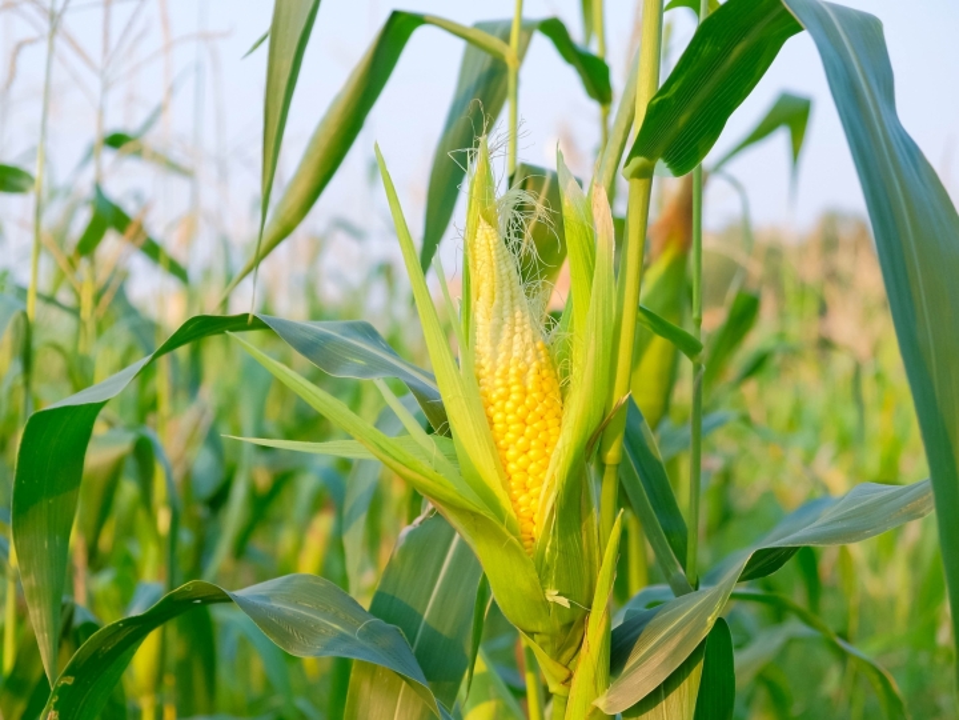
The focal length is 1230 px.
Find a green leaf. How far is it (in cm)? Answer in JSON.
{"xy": [76, 427], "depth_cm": 66.4}
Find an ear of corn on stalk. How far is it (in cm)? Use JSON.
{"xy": [512, 412], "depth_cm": 55.0}
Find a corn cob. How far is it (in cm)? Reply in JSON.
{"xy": [514, 375], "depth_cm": 55.1}
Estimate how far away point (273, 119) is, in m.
0.59
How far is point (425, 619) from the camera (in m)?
0.69
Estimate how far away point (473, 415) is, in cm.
54.2
